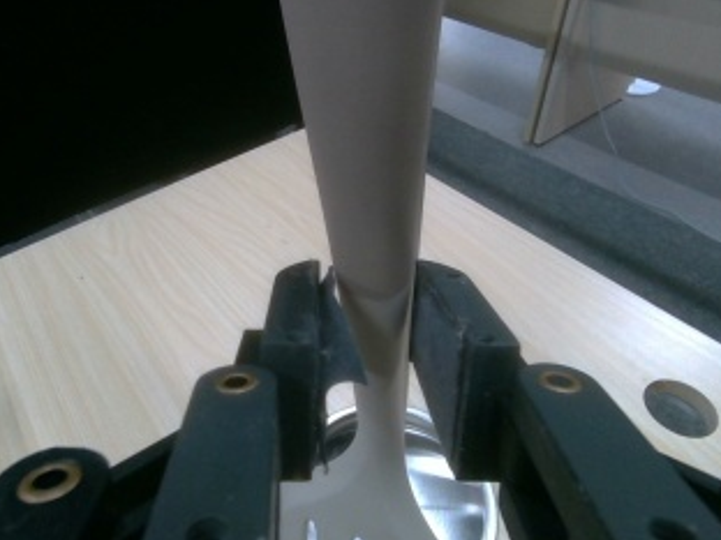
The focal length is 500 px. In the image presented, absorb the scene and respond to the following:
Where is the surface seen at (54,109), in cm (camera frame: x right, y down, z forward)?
(-35.4, -18.6, 55.1)

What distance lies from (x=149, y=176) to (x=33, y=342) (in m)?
0.307

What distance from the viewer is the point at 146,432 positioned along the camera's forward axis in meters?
0.374

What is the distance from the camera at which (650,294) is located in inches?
54.56

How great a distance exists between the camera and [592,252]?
1494mm

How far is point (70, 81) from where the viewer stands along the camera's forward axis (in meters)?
0.548

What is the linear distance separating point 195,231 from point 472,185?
1.327 m

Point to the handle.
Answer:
[375, 141]

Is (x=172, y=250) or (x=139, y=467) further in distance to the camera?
(x=172, y=250)

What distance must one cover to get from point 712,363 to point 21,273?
0.639m

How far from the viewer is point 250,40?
0.661 meters

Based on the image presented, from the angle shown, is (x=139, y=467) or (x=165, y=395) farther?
(x=165, y=395)

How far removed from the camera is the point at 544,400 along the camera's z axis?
2.65 inches

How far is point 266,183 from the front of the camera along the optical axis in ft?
1.952

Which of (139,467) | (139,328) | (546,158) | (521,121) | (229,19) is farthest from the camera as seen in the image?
(521,121)

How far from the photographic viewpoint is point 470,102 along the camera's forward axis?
208.3 centimetres

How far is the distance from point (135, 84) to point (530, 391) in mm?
654

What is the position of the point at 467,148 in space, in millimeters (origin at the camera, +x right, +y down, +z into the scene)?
(387, -442, 1862)
